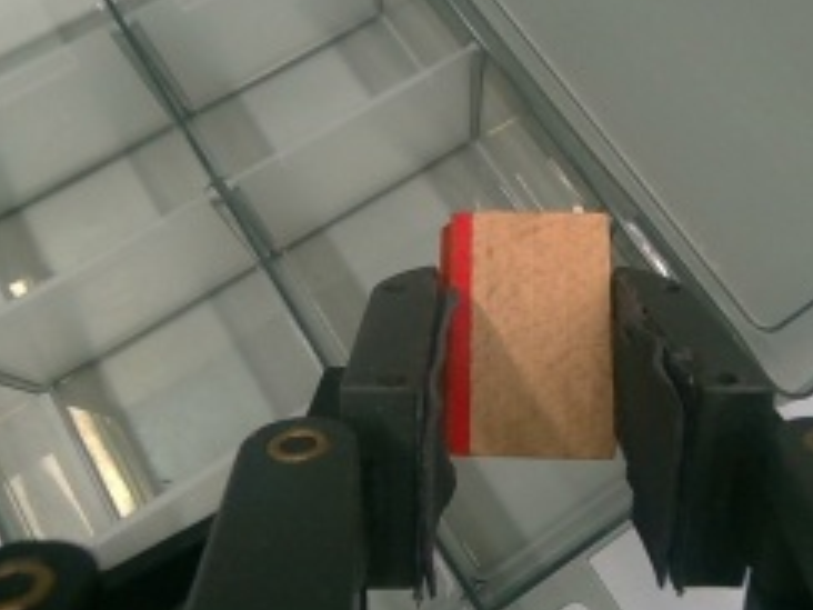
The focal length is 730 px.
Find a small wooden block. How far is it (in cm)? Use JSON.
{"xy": [521, 258], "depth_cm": 8.8}
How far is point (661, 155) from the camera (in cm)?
18.8
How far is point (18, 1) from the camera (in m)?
0.191
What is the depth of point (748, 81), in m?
0.196
